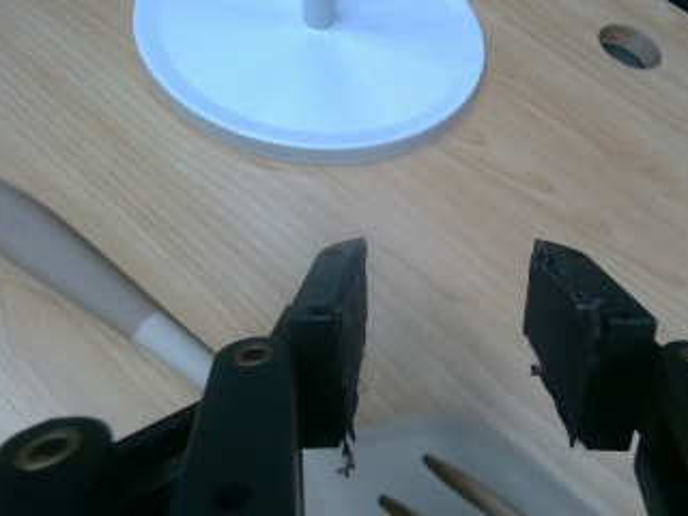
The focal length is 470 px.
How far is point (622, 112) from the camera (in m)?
0.309
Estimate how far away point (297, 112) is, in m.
0.248
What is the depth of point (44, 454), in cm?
5.3
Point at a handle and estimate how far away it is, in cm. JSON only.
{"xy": [52, 259], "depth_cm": 19.7}
